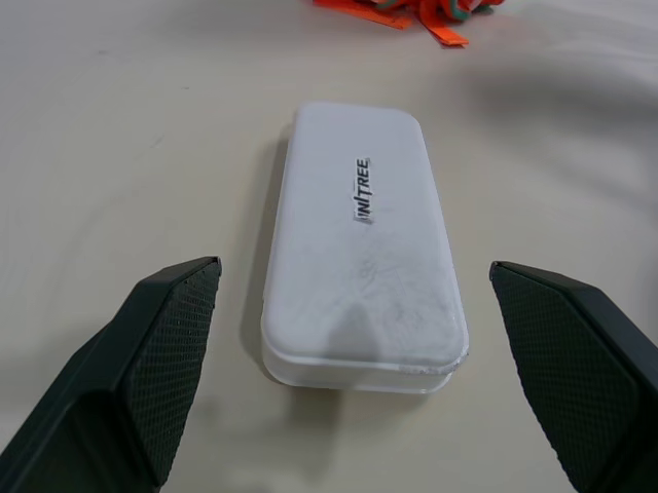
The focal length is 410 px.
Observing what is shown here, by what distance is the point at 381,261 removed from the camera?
159mm

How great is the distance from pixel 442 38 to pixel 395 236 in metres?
0.287

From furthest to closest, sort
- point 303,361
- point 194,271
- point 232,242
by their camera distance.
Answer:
1. point 232,242
2. point 303,361
3. point 194,271

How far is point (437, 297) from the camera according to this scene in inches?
5.92

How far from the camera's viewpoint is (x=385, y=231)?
168mm

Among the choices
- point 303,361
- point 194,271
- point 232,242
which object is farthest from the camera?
point 232,242

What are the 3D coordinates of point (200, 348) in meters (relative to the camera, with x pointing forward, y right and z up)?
(0.089, -0.028, -0.022)

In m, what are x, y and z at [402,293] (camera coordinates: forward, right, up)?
(0.150, 0.027, -0.017)

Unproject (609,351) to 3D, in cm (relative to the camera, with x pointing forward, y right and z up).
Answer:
(6.2, 4.4, -1.6)

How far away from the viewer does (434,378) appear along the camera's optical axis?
142 millimetres

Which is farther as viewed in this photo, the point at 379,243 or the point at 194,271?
the point at 379,243

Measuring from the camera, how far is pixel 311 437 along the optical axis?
15.1cm

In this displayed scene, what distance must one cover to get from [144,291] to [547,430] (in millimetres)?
80

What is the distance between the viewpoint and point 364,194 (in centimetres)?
18.2

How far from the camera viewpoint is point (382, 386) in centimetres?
15.0

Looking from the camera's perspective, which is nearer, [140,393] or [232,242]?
[140,393]

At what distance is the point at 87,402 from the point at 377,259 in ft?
0.384

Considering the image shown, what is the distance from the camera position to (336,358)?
0.136m

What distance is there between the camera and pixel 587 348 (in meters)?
0.066

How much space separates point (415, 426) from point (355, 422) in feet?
0.076
